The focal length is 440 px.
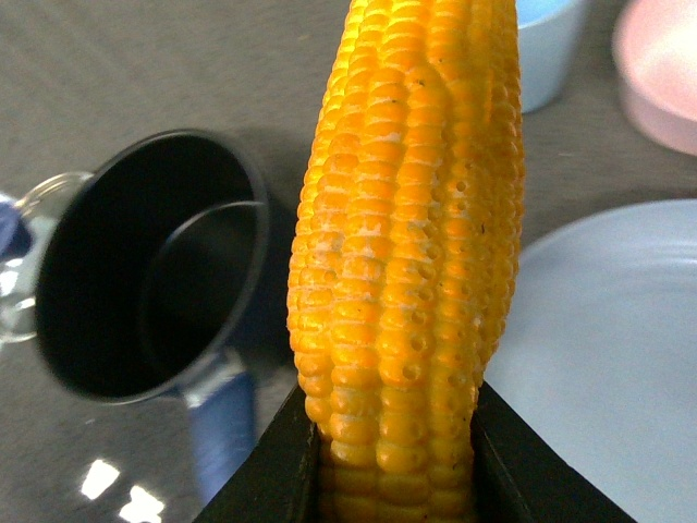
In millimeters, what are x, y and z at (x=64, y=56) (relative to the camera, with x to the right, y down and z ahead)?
(-353, -262, 533)

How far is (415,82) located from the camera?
0.08 meters

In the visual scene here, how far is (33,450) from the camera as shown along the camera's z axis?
33.7cm

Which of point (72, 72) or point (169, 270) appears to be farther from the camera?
point (72, 72)

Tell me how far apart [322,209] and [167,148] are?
0.25 meters

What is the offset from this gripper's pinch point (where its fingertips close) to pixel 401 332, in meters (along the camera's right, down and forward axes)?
(0.001, -0.012, -0.029)

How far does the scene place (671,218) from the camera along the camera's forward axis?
211 mm

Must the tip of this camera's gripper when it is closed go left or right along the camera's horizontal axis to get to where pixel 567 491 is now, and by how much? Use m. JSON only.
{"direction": "right", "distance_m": 0.023}

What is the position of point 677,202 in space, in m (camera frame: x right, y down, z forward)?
(0.159, -0.031, 0.208)

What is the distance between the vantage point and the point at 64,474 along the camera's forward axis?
12.60 inches

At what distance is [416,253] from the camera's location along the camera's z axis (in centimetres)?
7.5

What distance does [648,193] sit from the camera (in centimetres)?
24.4

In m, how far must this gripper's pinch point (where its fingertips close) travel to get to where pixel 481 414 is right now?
0.03

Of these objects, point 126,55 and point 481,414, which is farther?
point 126,55

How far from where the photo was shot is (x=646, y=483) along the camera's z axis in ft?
0.65

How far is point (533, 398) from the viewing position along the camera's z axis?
223 mm

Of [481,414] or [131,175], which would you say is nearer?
[481,414]

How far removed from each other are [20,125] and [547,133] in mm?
574

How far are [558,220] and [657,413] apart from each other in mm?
112

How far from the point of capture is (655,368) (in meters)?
0.21

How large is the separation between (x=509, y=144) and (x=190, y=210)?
30.5 cm

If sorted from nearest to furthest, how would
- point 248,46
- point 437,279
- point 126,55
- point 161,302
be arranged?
point 437,279, point 161,302, point 248,46, point 126,55

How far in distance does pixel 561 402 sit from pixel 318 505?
184 mm

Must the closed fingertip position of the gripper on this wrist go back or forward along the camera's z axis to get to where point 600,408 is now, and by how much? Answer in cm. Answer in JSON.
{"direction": "forward", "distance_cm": 11.2}

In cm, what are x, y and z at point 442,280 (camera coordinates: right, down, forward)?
(1.6, 0.2, 7.5)

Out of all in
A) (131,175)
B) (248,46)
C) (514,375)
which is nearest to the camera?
(514,375)

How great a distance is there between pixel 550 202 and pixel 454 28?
0.20 metres
